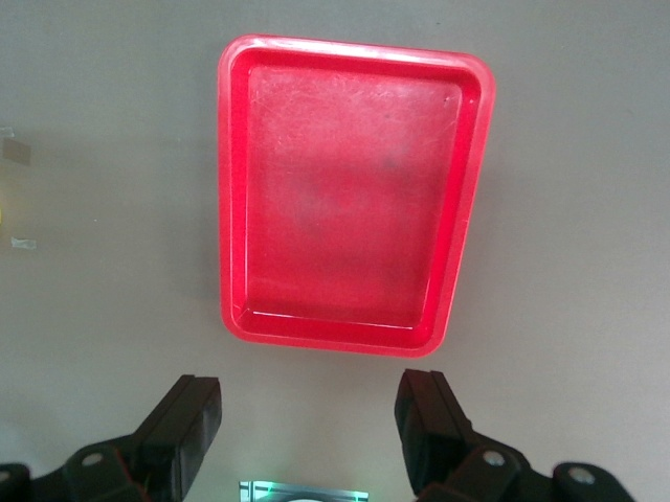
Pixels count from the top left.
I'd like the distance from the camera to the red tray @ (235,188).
roughly 43.1 centimetres
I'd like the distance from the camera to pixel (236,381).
roughly 54.7 centimetres
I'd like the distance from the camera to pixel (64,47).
roughly 40.9 centimetres
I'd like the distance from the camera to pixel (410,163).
roughly 43.3 centimetres
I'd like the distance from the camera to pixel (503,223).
roughly 45.2 centimetres
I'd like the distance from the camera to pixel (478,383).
roughly 53.0 centimetres
